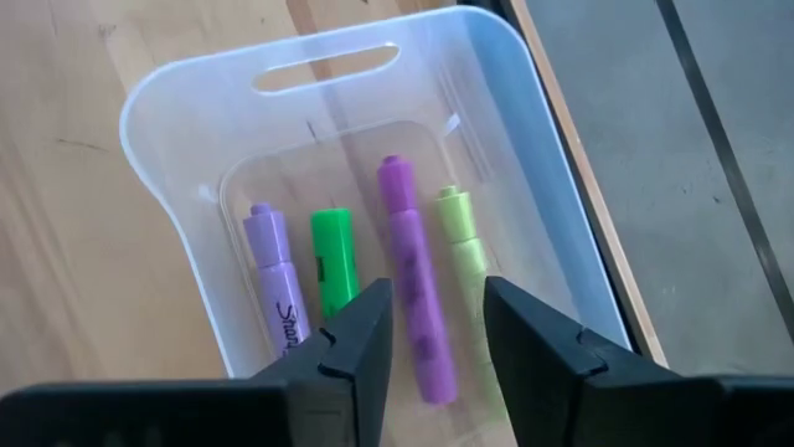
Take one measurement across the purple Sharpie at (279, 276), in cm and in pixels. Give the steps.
Real span ≈ 1.7 cm
Opposite edges: (258, 282), (296, 273)
Span in pixels = √((296 − 258)² + (282 − 273)²) = 39 px
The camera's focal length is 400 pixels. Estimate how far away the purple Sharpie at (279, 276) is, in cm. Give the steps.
Distance = focal length × real span / span in pixels = 400 × 1.7 / 39 = 17.4 cm
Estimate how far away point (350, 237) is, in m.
0.186
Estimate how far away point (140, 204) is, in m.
0.183
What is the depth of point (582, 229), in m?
0.223
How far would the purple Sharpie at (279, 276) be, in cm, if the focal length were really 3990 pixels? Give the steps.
Distance = focal length × real span / span in pixels = 3990 × 1.7 / 39 = 173.9 cm
